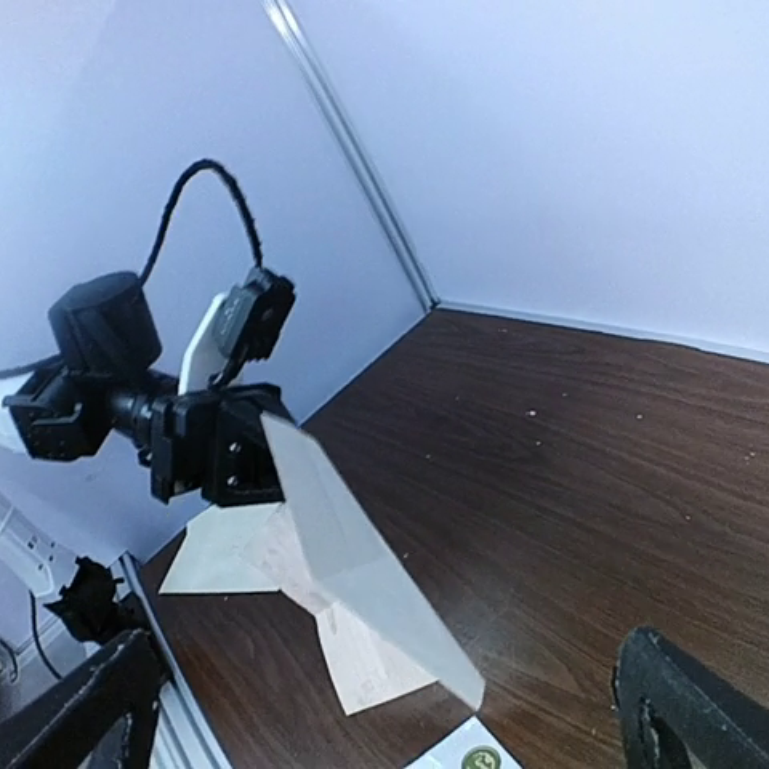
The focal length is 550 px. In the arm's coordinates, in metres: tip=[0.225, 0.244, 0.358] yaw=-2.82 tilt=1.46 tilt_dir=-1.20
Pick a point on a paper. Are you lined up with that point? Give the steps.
Paper: at (470, 748)
Where the gripper would land if it went straight down: below the picture
Offset right in the picture ~ -0.083 m
Offset up in the picture ~ 0.112 m
Picture right, in the arm's axes = (cos(yaw), sin(yaw)) = (cos(-2.82), sin(-2.82)) = (-0.949, -0.316)
Picture up, in the arm's axes = (-sin(yaw), cos(yaw)) = (0.316, -0.949)
Move = offset right * picture right + offset up * picture up = -0.083 * (-0.949, -0.316) + 0.112 * (0.316, -0.949) = (0.114, -0.080) m
Goal = tip + move = (0.225, 0.244) + (0.114, -0.080) = (0.339, 0.164) m
Length of the move = sqrt(0.114**2 + (-0.080)**2) = 0.139 m
Lined up (within 0.02 m)? 0.139 >= 0.02, so no
